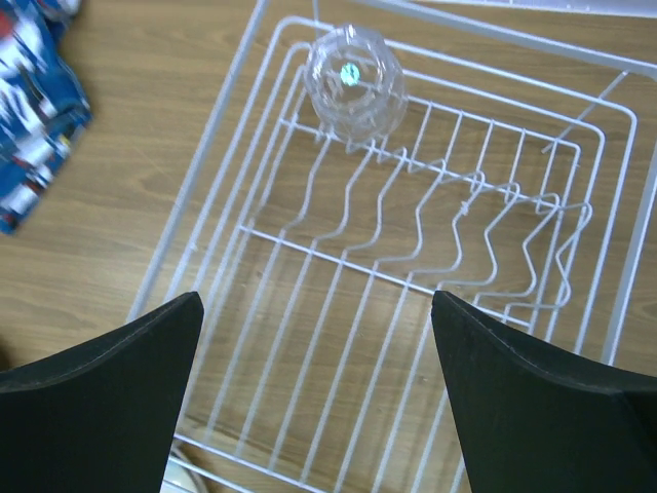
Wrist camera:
Operator: Which is closer to the camera if you compare point x=382, y=174 and point x=517, y=416?
Robot: Point x=517, y=416 is the nearer one.
Operator: Which is the closer of the two, point x=88, y=448 or point x=168, y=416?
Robot: Closer: point x=88, y=448
Operator: Range to point x=65, y=129?
Robot: Depth: 0.420 meters.
Operator: Can you tell how far point x=330, y=316 is from the camera?
Robot: Looks like 0.379 meters.
